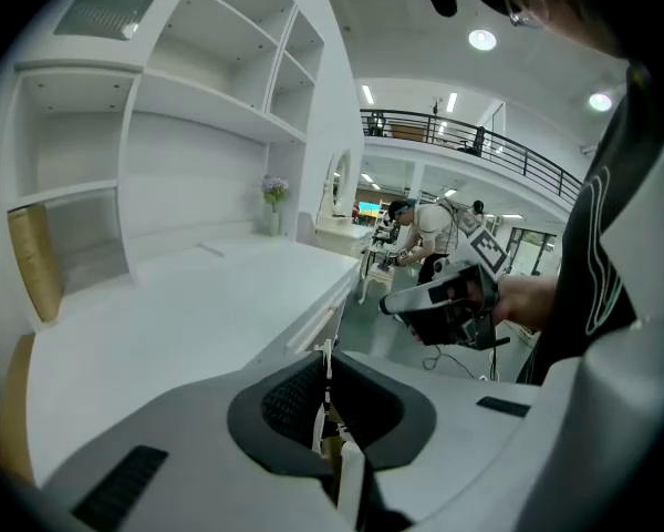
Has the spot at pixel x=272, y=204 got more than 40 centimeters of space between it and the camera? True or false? true
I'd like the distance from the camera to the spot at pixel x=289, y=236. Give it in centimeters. Depth: 90.4 centimeters.
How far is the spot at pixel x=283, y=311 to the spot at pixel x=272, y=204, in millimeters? approx 660 millimeters
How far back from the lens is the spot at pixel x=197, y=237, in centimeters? Around 59.0 centimeters.
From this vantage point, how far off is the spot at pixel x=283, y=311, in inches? About 13.1 inches from the camera.
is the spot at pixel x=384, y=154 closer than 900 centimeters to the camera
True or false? true
